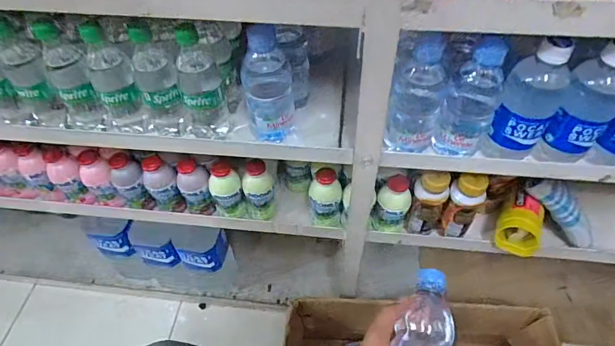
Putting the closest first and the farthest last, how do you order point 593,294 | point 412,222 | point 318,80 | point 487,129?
point 487,129, point 318,80, point 412,222, point 593,294

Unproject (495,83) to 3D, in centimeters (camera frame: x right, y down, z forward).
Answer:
(20.8, -9.9, 44.9)

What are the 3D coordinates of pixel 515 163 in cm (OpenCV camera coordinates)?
(26.9, -1.3, 52.4)

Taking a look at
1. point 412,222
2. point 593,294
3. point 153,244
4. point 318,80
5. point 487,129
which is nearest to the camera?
point 487,129

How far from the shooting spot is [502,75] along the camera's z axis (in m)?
0.44

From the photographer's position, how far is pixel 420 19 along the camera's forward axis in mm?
372

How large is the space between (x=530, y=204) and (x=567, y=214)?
0.169 feet

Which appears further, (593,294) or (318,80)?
(593,294)

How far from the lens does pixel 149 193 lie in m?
0.67

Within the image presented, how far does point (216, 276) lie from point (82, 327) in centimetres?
40.4

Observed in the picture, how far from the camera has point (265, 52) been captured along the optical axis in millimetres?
462

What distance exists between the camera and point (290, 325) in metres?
0.81

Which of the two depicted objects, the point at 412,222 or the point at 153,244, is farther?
the point at 153,244

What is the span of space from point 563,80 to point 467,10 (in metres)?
0.15

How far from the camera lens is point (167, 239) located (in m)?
0.83

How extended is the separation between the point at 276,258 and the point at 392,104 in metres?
0.64

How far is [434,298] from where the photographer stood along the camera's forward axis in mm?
451

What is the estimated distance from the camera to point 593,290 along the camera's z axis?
100.3cm

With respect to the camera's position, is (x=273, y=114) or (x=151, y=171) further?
(x=151, y=171)

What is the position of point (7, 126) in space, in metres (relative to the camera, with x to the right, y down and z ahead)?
(-0.434, -0.067, 0.584)

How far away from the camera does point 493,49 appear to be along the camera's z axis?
1.359ft

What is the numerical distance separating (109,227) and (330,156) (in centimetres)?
55.3

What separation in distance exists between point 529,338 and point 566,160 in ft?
1.67
